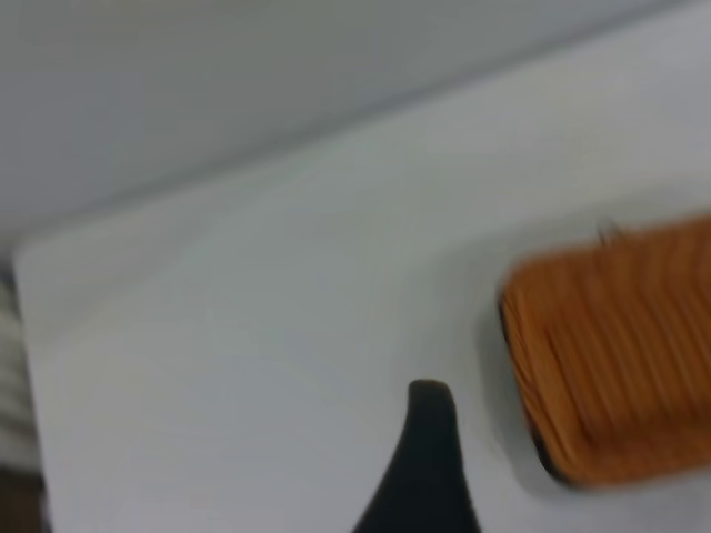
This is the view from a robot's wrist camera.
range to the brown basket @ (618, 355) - 24.5 inches
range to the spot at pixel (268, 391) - 27.4 inches
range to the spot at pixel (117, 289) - 29.9 inches
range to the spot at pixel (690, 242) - 24.3 inches
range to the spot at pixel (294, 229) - 30.1 inches
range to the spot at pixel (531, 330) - 24.1 inches
